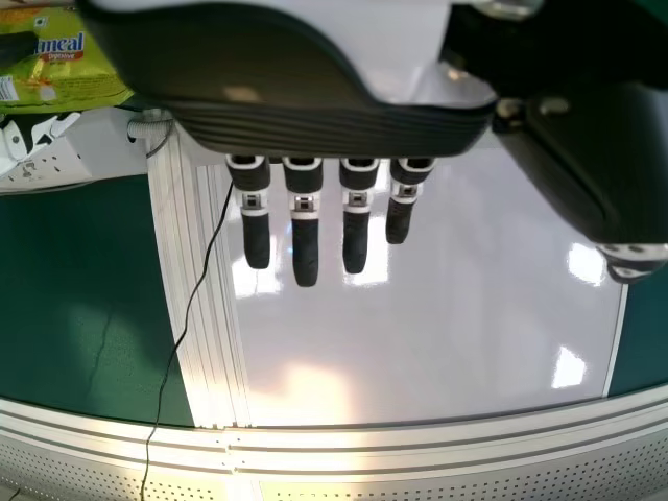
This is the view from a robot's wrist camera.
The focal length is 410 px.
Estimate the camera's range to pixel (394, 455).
It's about 611 mm away.
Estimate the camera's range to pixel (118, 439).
It's about 644 mm away.
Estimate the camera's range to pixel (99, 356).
It's about 604 mm away.
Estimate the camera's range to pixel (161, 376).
It's about 607 mm away.
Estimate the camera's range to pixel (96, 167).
It's about 484 mm away.
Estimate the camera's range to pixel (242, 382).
It's about 593 mm away.
